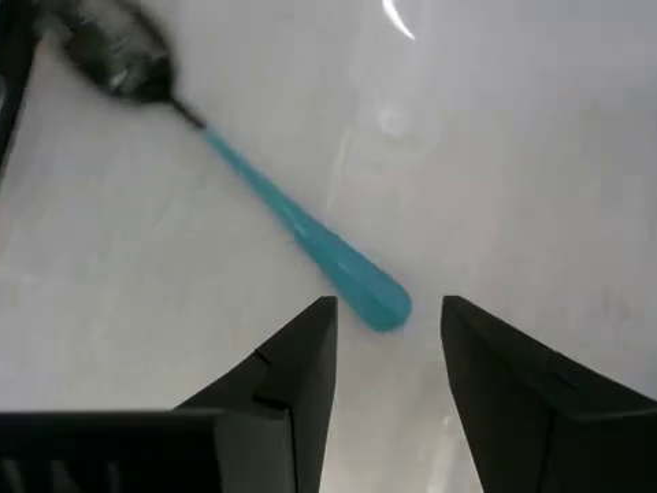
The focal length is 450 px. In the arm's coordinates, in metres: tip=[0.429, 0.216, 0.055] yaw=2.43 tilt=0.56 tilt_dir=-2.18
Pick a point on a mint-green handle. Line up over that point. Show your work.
Mint-green handle: pixel (377, 296)
Where the gripper would land: (398, 327)
Gap right in the picture ≈ -0.008 m
Gap up in the picture ≈ 0.010 m
Picture right, in the arm's axes = (cos(yaw), sin(yaw)) = (cos(2.43), sin(2.43)) = (-0.757, 0.653)
Picture up, in the arm's axes = (-sin(yaw), cos(yaw)) = (-0.653, -0.757)
Move = gap right * picture right + gap up * picture up = -0.008 * (-0.757, 0.653) + 0.010 * (-0.653, -0.757) = (0.000, -0.013) m
Target = tip + move = (0.429, 0.216) + (0.000, -0.013) = (0.429, 0.203) m
Distance to move = sqrt(0.000^2 + (-0.013)^2) = 0.013 m
Already lined up (within 0.02 m)? 0.013 < 0.02, so yes
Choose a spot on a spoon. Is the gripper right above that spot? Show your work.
Spoon: pixel (108, 34)
Where the gripper would land: (398, 327)
Gap right in the picture ≈ -0.101 m
Gap up in the picture ≈ 0.100 m
Picture right, in the arm's axes = (cos(yaw), sin(yaw)) = (cos(2.43), sin(2.43)) = (-0.757, 0.653)
Picture up, in the arm's axes = (-sin(yaw), cos(yaw)) = (-0.653, -0.757)
Move = gap right * picture right + gap up * picture up = -0.101 * (-0.757, 0.653) + 0.100 * (-0.653, -0.757) = (0.011, -0.142) m
Target = tip + move = (0.429, 0.216) + (0.011, -0.142) = (0.440, 0.074) m
Distance to move = sqrt(0.011^2 + (-0.142)^2) = 0.142 m
Lined up (within 0.02 m)? 0.142 >= 0.02, so no
